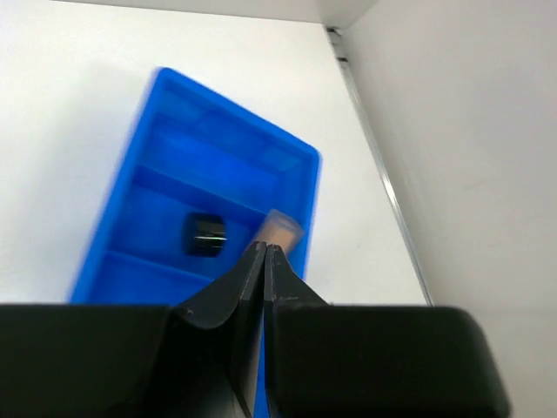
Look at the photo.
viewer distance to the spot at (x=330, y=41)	23.5 inches
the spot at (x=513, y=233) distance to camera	20.5 inches
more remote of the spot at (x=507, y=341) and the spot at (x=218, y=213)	the spot at (x=507, y=341)
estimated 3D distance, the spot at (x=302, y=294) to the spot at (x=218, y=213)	12.2 inches
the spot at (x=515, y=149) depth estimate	19.2 inches
